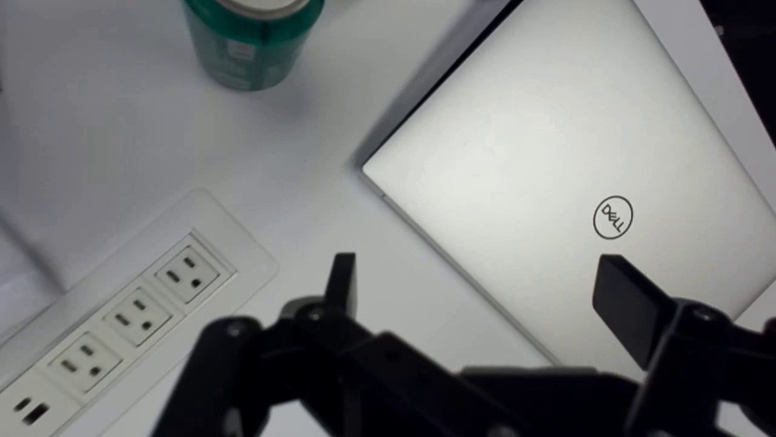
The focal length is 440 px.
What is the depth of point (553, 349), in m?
0.372
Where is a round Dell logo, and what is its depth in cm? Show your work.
Position in the image: (612, 218)
Edge pixels: (613, 195), (613, 239)
Size in the image = 239 − 195 = 44 px
True size ≈ 3.7 cm
Distance from the camera = focal length × true size ÷ size in the image = 440 × 3.7 ÷ 44 = 37.0 cm
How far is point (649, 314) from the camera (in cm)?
12.7
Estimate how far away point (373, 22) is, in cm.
31.5
